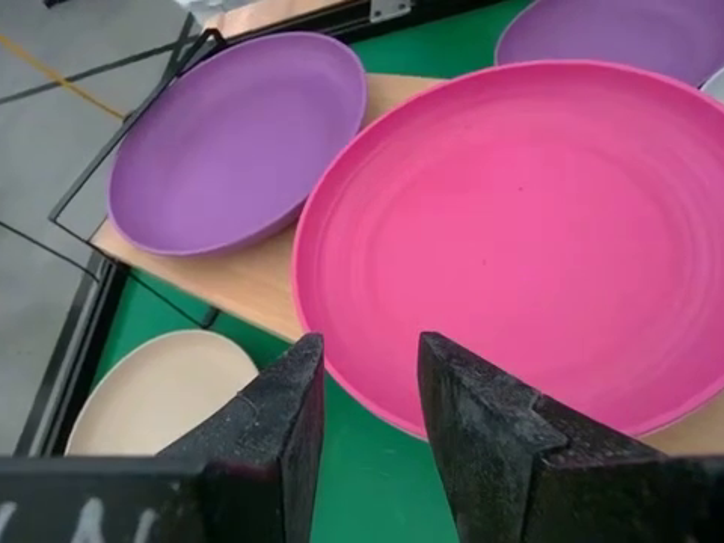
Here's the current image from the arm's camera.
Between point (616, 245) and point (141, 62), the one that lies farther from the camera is point (141, 62).
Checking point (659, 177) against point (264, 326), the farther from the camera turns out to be point (264, 326).
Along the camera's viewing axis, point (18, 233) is 83 in out.
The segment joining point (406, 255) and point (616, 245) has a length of 4 in.
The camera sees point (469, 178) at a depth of 11 in.
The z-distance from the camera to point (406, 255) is 10 in.
